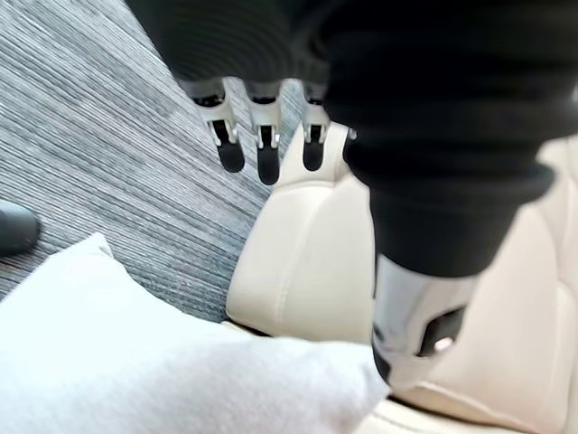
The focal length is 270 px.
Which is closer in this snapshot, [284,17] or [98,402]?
[284,17]

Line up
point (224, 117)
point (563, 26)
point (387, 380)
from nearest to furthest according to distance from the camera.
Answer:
point (563, 26)
point (387, 380)
point (224, 117)

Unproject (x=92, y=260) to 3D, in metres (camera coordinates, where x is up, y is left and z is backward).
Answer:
(-0.039, 0.224, -0.300)

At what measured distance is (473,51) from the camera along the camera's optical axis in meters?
0.043

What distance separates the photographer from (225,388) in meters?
0.109

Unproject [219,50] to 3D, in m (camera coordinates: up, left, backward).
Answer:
(0.043, 0.019, -0.067)

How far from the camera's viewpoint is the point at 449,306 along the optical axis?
0.226 feet

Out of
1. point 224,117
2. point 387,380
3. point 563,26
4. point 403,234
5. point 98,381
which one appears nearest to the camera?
point 563,26

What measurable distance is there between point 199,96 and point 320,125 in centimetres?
6.9

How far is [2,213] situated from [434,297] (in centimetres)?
42.2

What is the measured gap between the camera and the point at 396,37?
0.046 metres

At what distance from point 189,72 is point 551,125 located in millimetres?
86

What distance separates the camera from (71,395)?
0.375ft

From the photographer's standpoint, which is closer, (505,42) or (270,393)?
(505,42)

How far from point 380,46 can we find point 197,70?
5.2 cm

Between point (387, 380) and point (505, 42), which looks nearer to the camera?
point (505, 42)

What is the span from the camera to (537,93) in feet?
0.147

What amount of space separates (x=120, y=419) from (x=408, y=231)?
125 mm

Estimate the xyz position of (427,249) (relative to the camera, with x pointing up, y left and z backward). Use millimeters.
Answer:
(-5, -30, -61)

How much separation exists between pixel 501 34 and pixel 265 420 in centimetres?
12.9

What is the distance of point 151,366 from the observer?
0.120 meters

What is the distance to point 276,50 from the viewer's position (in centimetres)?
6.3

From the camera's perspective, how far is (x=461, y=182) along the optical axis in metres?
0.053
